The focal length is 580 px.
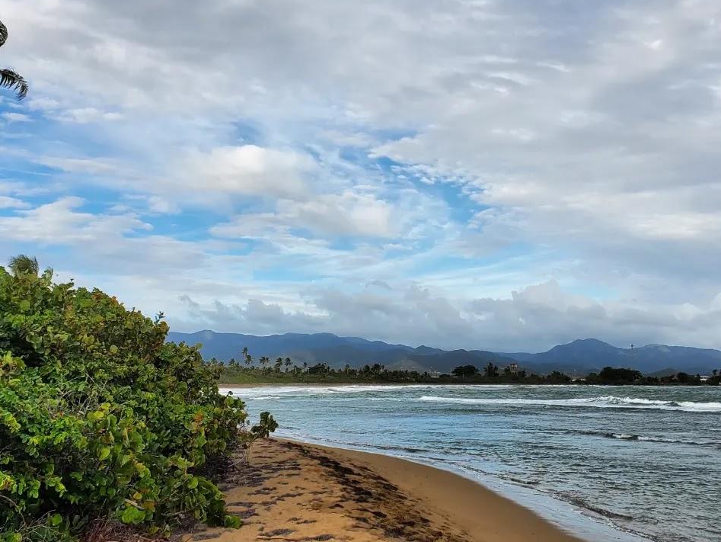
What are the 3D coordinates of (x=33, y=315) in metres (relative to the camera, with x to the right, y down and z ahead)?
(-3.74, 0.53, 6.85)

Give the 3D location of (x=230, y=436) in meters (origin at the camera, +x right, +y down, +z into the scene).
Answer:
(-2.19, 2.81, 9.85)

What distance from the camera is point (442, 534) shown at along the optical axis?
7.82 m

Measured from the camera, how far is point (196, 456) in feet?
23.6

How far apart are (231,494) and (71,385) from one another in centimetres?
361

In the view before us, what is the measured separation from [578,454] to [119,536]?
14156mm

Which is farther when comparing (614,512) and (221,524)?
(614,512)

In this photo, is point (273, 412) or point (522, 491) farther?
point (273, 412)

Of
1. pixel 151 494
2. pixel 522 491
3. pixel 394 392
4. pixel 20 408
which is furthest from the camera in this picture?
pixel 394 392

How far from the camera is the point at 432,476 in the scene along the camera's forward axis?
13.1m

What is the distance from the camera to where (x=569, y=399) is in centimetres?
5111

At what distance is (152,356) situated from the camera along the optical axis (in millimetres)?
9275

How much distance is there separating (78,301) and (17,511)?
3.50 meters

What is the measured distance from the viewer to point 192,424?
7.42 meters

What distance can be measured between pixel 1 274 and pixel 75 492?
317 cm

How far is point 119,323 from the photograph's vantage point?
8.59 metres

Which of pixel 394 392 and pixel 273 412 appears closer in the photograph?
pixel 273 412

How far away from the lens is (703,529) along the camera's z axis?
8.94 metres

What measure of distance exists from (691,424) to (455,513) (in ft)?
73.5

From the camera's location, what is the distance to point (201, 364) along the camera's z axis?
407 inches

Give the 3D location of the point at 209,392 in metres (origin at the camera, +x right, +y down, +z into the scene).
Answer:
(-2.57, 2.10, 10.05)

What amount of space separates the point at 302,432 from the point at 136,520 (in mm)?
18470

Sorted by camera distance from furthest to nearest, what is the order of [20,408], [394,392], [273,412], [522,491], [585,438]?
1. [394,392]
2. [273,412]
3. [585,438]
4. [522,491]
5. [20,408]
